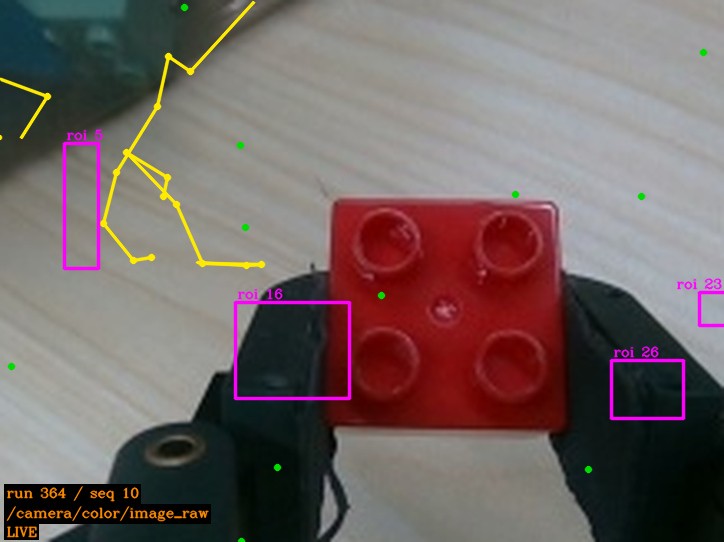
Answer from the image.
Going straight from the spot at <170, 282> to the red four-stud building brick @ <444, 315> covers 4.6 inches.
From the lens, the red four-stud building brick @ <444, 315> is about 3.8 inches away.
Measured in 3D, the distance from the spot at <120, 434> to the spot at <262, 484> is 4.6 inches.
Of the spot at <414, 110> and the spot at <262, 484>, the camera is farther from the spot at <414, 110>.
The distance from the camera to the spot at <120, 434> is 7.1 inches.
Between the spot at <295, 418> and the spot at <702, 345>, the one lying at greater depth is the spot at <702, 345>.
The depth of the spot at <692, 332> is 6.8 inches.
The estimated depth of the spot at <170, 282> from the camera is 7.7 inches.
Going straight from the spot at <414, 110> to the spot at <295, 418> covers 5.7 inches.
